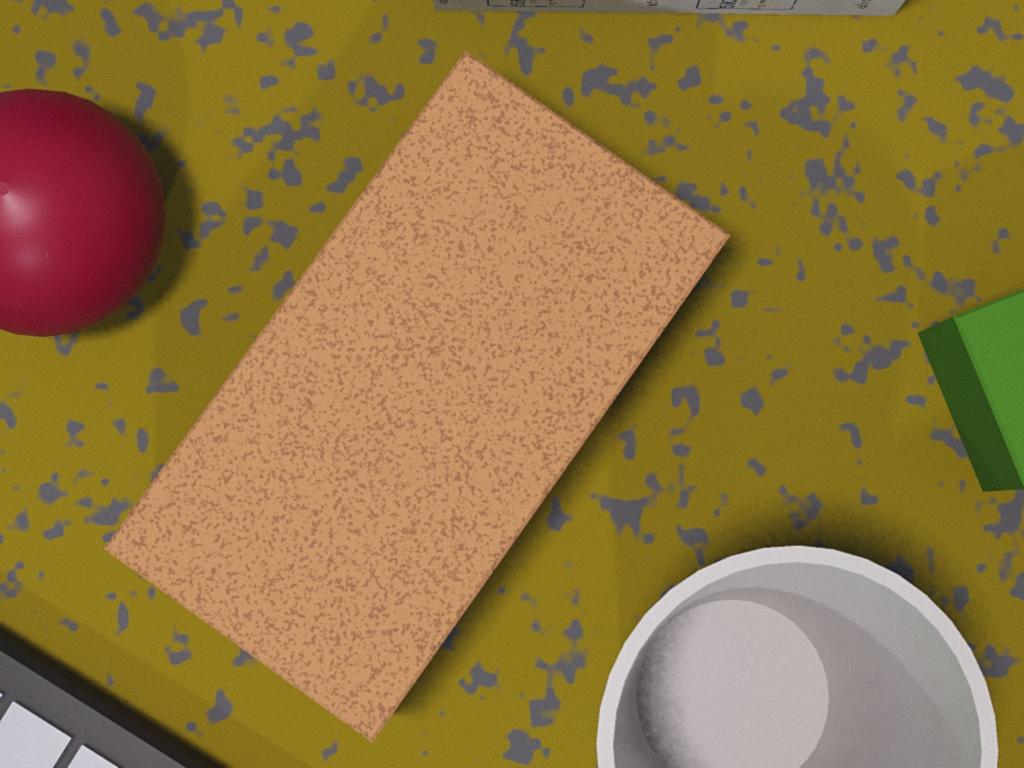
<question>How far from the camera would you say the spot at 686,755 is?
a. 39.8 cm
b. 80.2 cm</question>
<answer>a</answer>
<question>How far does the spot at 231,498 lie from the point of view of this shot?
a. 16.8 cm
b. 35.4 cm
c. 7.9 cm</question>
<answer>b</answer>
<question>How far into the scene is the spot at 254,559, counting from the camera?
a. 16.6 cm
b. 35.3 cm
c. 75.4 cm
d. 7.8 cm</question>
<answer>b</answer>
<question>How much distance separates the camera from the box at 417,395?
a. 68.2 cm
b. 130.8 cm
c. 35.6 cm</question>
<answer>c</answer>
